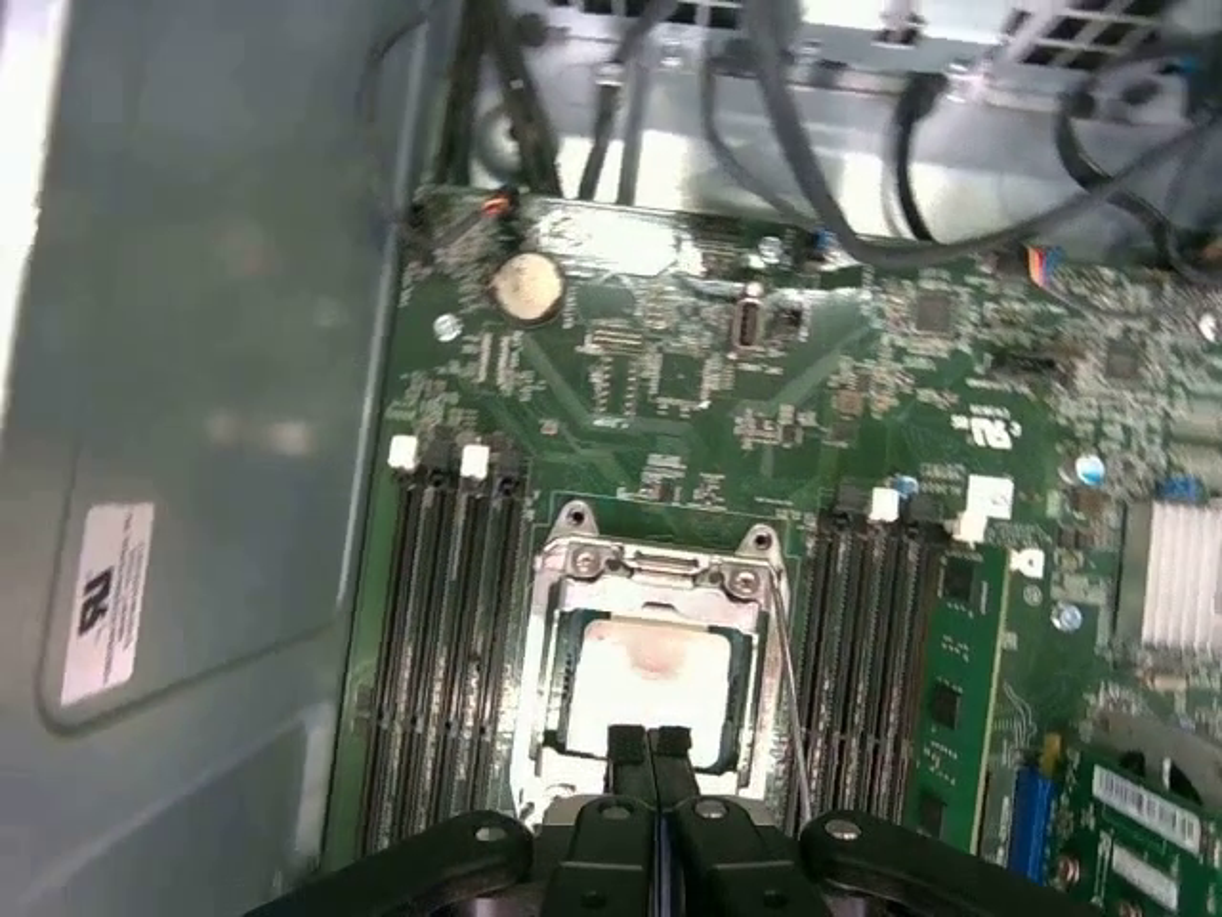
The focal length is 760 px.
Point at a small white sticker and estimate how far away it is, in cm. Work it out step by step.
Location: (111, 568)
Edges: (95, 692), (120, 505)
Size in pixels = sqrt((120 - 95)^2 + (692 - 505)^2) = 189 px
Physical size ≈ 3.0 cm
Distance = focal length * physical size / size in pixels = 760 * 3.0 / 189 = 12.1 cm
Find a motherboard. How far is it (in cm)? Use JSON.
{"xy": [867, 526], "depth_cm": 21.8}
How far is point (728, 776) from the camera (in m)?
0.217
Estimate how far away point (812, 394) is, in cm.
22.7
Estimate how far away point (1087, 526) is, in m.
0.224
